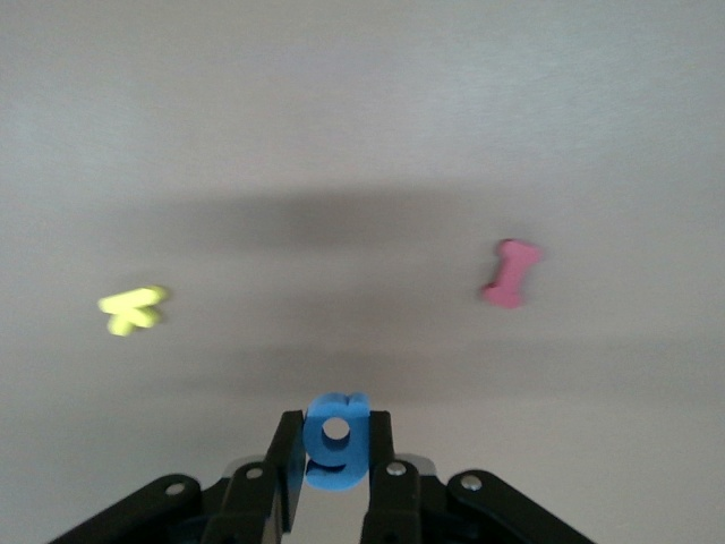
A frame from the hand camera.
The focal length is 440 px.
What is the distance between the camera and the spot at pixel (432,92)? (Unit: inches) 7.6 in
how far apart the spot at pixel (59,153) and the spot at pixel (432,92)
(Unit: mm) 192 mm
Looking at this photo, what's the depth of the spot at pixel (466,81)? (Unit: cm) 19.0 cm
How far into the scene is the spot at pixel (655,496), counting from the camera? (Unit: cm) 22.6 cm
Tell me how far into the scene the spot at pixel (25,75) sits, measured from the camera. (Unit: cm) 21.7 cm
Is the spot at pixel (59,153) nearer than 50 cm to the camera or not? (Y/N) Y
